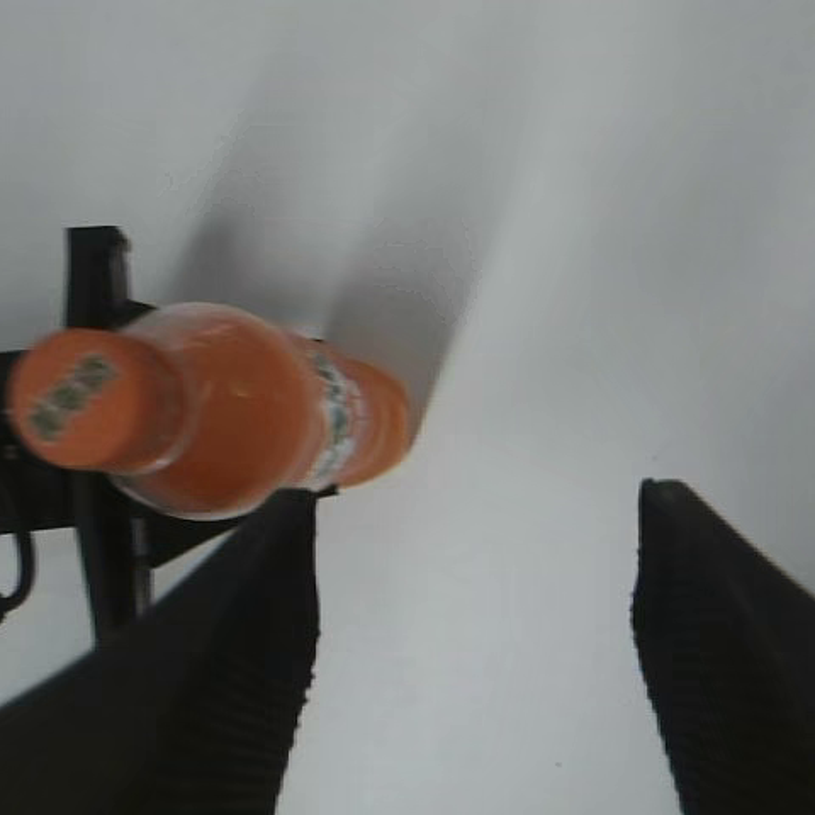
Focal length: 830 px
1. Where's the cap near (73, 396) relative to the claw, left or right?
Left, judging by the image.
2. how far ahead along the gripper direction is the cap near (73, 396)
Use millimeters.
Around 63 millimetres to go.
